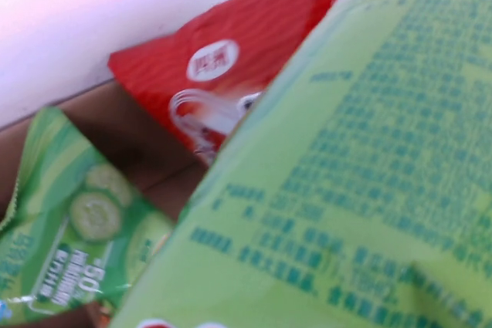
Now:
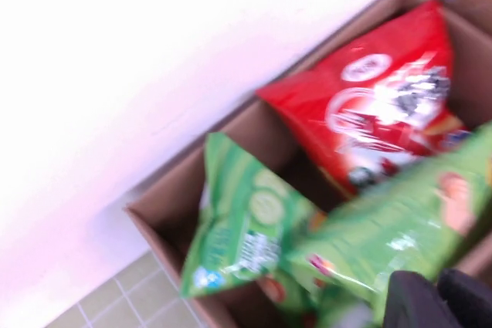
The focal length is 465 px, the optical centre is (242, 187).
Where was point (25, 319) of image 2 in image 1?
out of view
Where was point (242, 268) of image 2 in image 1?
[40, 298]
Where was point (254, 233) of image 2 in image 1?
[69, 249]
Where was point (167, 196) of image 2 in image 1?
out of view
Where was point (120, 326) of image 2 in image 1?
out of view
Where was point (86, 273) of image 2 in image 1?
out of view
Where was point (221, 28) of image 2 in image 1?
out of view
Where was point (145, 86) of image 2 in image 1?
out of view
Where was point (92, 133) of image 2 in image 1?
out of view
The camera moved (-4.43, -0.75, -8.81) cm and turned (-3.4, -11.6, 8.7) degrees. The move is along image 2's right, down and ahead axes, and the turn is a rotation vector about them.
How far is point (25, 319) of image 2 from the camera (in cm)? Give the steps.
In image 1: out of view, so can't triangulate
Depth ≈ 49.3 cm
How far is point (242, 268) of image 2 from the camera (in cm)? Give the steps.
In image 1: (40, 298)
Lens distortion: small
Without the rotation = (40, 298) rotated by (3.4, 11.6, -8.7) degrees = (161, 284)
Disparity in x = 161 - 242 = -81 px
Pixels from centre = 161 - 242 = -81 px
Depth = (focal length · move right - pixels from centre · move ahead) / disparity = (465 · (-4.43) - (-81) · (-8.81)) / (-81) = (-2059.95 - 713.61) / (-81) = -2773.56 / (-81) = 34.2 cm
